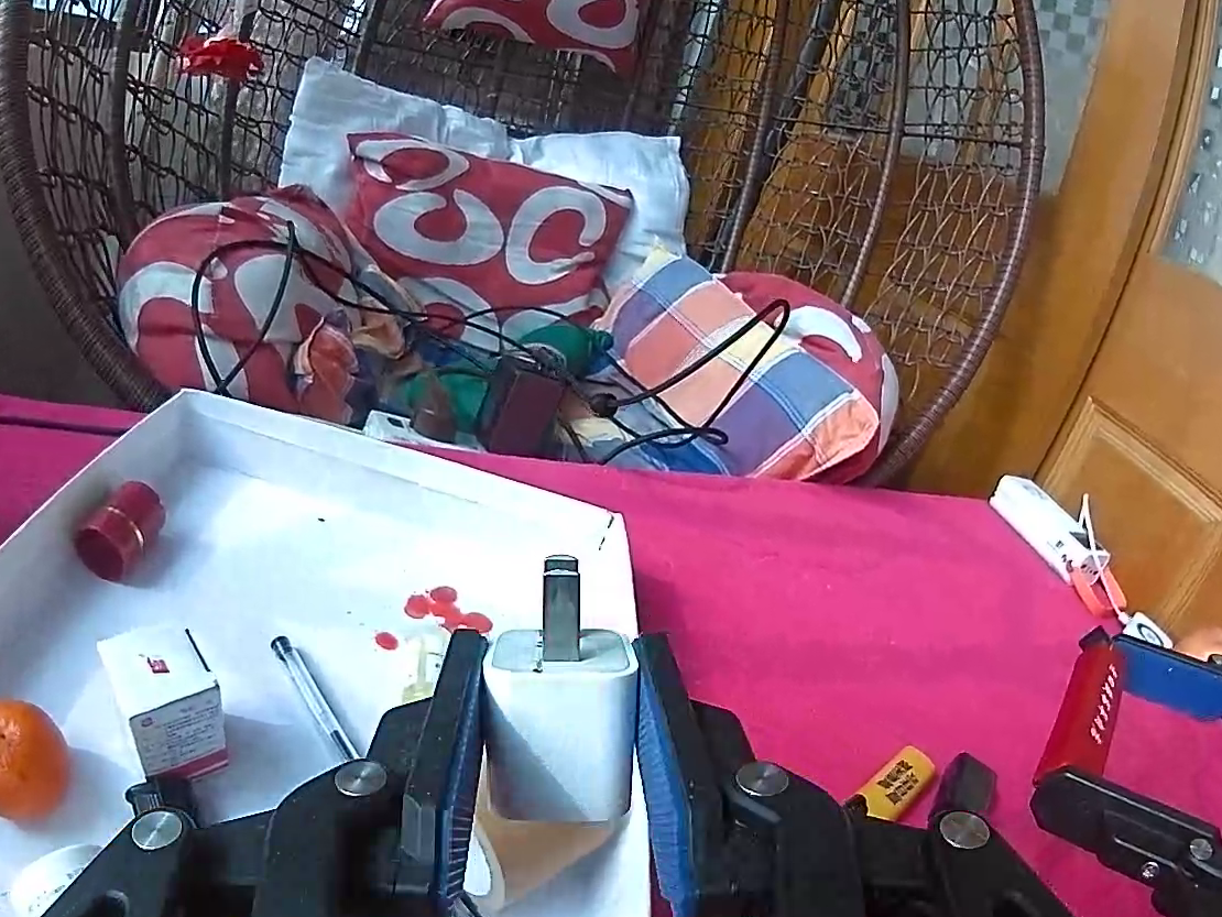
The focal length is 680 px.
<question>Which is nearer to us in this shot, the white tray at 303,528 or the white charger plug?</question>
<answer>the white charger plug</answer>
<question>need width of the white charger plug
(in mm)</question>
<answer>24 millimetres, roughly.</answer>
<question>Say the depth of the red cap. (in mm)</question>
<answer>About 242 millimetres from the camera.</answer>
